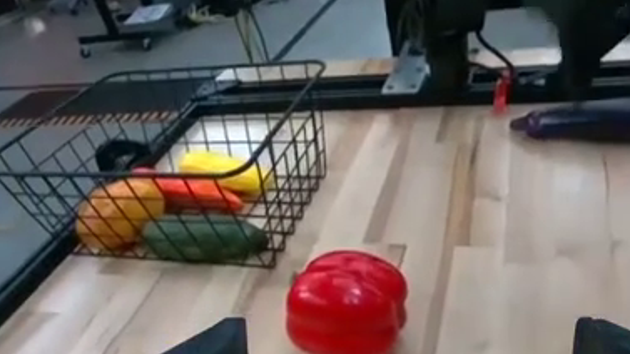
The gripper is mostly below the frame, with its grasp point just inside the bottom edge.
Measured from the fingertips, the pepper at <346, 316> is 26cm away.
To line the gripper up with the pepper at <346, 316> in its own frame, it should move 2cm to the left and 11cm down.
